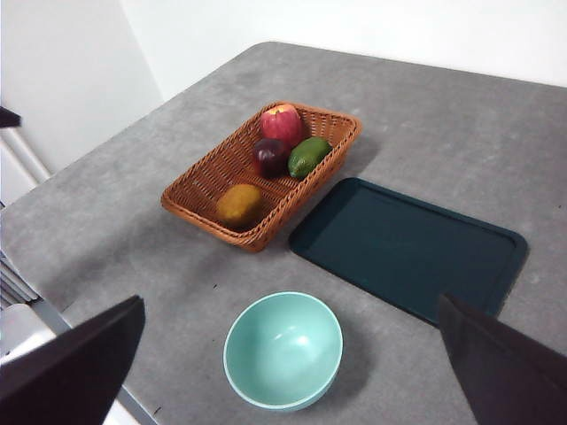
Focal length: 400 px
Could a hand that only just wraps around the red apple at x=280, y=121 manage to wrap around the dark tray at x=406, y=250? Format: JSON
=> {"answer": "no"}
If you read the photo like a line of English text, does the dark tray at x=406, y=250 come after or before the middle? Format: JSON
=> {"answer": "after"}
